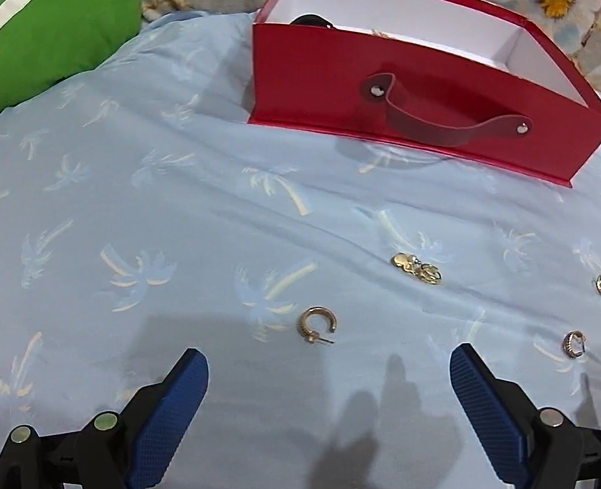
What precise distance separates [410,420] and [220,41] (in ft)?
1.316

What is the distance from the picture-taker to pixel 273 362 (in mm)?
151

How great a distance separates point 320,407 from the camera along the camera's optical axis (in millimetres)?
139

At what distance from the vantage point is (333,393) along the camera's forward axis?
5.65 inches

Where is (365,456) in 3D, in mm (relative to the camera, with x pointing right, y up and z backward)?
(27, -91, -125)

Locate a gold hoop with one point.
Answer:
[317,328]

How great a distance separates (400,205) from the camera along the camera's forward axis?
222 millimetres

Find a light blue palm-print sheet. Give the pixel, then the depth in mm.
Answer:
(160,204), 207 mm

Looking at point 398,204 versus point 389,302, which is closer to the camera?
point 389,302

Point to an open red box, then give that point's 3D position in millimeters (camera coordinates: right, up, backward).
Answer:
(415, 99), at (86, 111, -233)

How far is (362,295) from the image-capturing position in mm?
177

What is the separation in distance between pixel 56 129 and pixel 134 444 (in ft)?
1.075

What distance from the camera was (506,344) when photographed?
0.527 ft

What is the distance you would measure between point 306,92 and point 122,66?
25.9 centimetres

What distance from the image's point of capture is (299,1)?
1.214ft

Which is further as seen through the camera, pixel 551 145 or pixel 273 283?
pixel 551 145

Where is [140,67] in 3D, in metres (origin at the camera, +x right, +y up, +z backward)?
(-0.189, 0.204, -0.327)

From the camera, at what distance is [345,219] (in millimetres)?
209

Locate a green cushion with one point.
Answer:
(27, 32)

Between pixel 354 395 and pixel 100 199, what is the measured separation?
20.2 cm

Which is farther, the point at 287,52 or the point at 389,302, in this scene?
the point at 287,52
